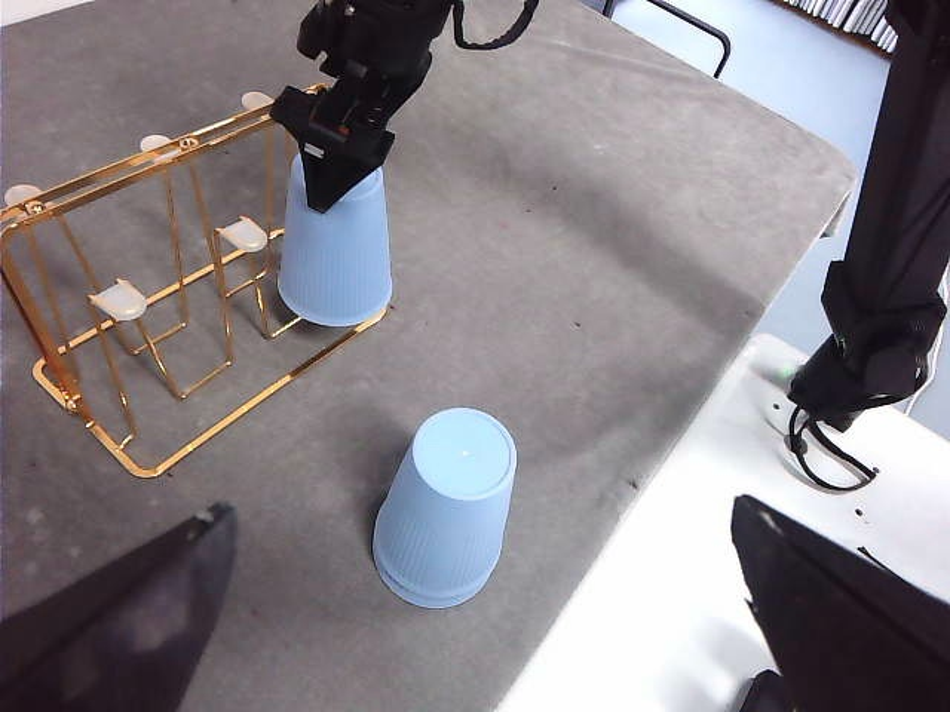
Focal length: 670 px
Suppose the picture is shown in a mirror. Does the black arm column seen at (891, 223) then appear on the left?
Yes.
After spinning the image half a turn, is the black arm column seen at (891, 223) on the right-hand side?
No.
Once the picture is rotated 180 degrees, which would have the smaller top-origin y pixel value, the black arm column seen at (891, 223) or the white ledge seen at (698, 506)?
The white ledge.
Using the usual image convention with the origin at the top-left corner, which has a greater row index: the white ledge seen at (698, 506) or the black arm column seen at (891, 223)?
The white ledge.
